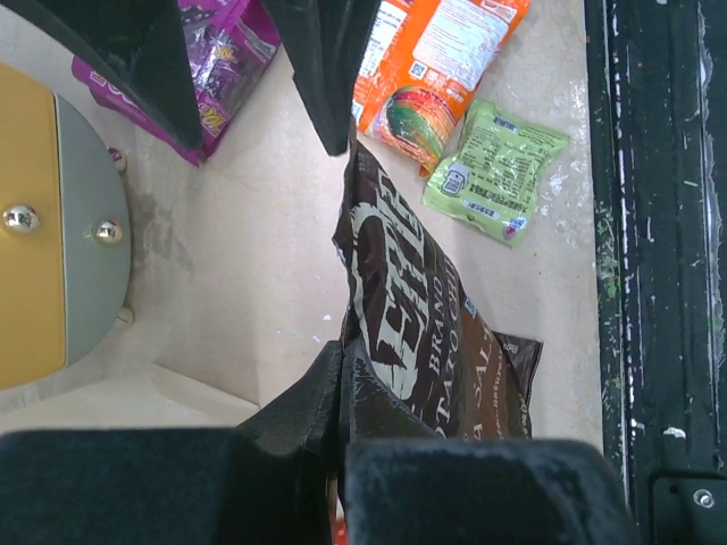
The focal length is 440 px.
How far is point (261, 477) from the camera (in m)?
0.042
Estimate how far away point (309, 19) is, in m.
0.135
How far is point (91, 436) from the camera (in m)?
0.034
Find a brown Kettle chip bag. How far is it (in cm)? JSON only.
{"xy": [435, 352], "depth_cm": 19.2}
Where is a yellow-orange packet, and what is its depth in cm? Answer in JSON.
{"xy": [433, 48], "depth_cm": 35.6}
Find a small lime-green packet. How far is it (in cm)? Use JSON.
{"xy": [483, 186], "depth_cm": 36.9}
